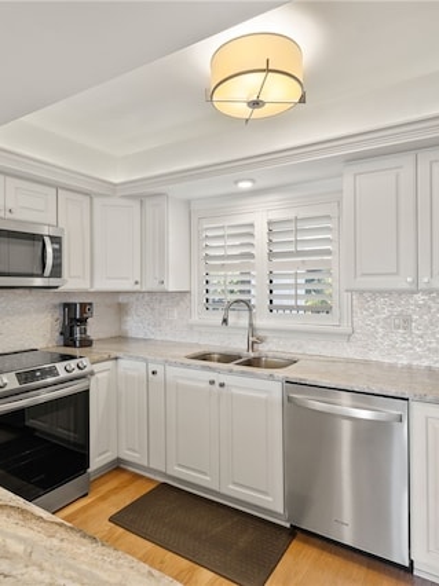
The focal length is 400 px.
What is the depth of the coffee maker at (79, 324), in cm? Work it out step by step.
Edge pixels: (77, 302), (77, 347)
True span ~ 37.7 cm
Span in pixels = 347 - 302 = 45 px
Depth = focal length * true span / span in pixels = 400 * 37.7 / 45 = 335.1 cm
